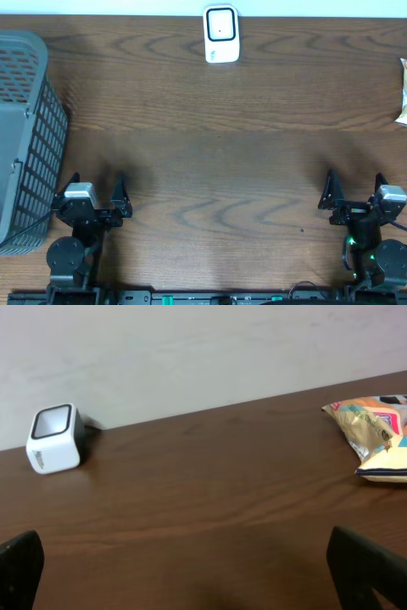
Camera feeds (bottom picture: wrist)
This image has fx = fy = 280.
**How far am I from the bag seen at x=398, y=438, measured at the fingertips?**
around 30.5 cm

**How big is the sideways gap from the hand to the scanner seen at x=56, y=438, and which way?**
21.4 cm to the left

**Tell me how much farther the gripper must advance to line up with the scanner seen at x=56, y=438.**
around 36.7 cm

